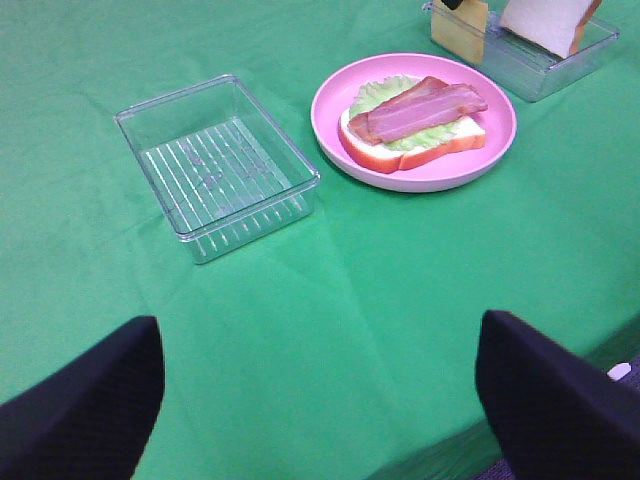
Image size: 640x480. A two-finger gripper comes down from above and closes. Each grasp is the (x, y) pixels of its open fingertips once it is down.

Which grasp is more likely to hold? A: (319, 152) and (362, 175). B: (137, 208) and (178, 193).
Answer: B

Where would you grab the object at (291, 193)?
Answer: [[255, 157], [298, 141]]

